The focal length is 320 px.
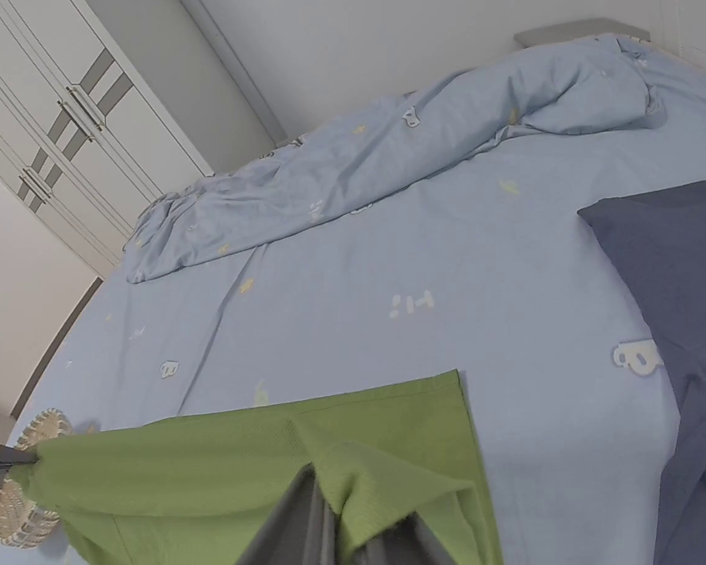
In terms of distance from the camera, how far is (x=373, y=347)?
327mm

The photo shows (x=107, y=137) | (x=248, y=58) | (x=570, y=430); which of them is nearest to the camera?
(x=570, y=430)

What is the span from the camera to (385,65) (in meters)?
1.21

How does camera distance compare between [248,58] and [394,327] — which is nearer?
[394,327]

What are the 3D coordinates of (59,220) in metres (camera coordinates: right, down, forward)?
(-1.850, -0.425, 1.535)

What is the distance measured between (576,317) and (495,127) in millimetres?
373

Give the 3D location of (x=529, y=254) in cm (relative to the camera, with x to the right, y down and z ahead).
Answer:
(18.9, -3.1, 31.9)

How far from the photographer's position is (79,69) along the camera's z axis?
839mm

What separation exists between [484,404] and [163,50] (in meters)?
1.50

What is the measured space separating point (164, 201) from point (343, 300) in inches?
37.32

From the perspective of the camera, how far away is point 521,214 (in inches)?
14.28

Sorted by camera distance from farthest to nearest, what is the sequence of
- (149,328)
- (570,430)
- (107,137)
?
(107,137), (149,328), (570,430)

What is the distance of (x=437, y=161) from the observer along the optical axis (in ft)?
1.64

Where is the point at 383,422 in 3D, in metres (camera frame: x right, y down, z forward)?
(0.028, 0.120, 0.260)

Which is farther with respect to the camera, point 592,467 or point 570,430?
point 570,430

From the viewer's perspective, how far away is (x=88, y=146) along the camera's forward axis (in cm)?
111.1

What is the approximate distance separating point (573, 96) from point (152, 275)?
1012mm

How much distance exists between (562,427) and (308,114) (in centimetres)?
159.1

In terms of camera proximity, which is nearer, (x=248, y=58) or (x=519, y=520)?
(x=519, y=520)

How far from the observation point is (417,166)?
50.5 centimetres

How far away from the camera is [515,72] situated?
462mm

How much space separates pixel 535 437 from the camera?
0.664 ft

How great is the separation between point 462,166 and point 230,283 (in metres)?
0.45
